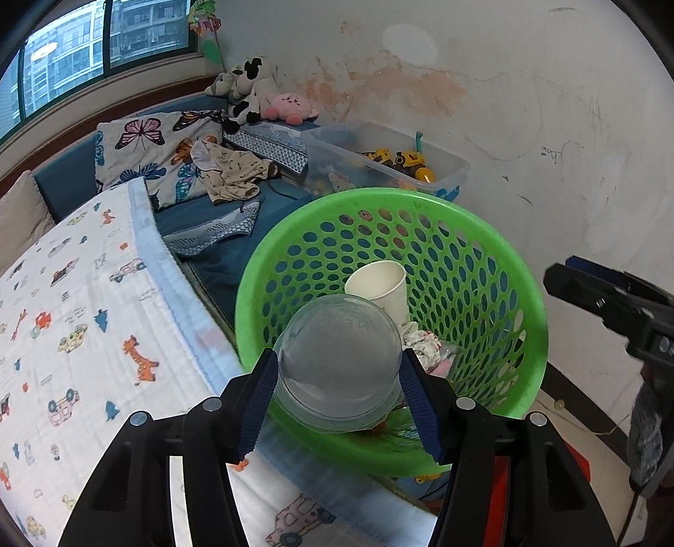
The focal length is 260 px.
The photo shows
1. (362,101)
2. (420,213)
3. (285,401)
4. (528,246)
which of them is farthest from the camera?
(362,101)

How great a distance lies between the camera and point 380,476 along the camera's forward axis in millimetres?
119

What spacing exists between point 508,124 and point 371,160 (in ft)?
1.403

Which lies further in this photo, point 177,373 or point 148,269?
point 148,269

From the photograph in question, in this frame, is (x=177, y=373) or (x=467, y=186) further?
(x=467, y=186)

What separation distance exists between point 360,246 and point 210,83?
154.1 cm

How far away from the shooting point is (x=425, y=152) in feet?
2.419

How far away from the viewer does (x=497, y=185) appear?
0.655 m

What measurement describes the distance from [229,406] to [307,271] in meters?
0.222

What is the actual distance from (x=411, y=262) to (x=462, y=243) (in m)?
0.077

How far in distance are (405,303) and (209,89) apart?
51.44 inches

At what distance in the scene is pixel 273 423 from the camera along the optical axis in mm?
147

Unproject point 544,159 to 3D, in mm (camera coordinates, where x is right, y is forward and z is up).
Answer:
(570, 509, 324)

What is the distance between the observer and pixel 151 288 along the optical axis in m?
0.210

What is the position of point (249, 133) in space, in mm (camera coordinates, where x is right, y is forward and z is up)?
(-373, 978, 605)

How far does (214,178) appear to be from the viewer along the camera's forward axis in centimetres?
84.8

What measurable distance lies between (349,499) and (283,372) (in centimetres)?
9.3

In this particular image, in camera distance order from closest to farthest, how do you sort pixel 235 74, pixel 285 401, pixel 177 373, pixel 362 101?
pixel 285 401, pixel 177 373, pixel 362 101, pixel 235 74

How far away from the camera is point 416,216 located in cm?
28.6

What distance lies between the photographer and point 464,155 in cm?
68.4

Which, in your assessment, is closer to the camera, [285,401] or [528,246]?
[285,401]

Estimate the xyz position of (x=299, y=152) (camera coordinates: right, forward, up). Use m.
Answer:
(-0.126, 0.836, 0.418)

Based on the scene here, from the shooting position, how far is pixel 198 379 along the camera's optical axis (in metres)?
0.161
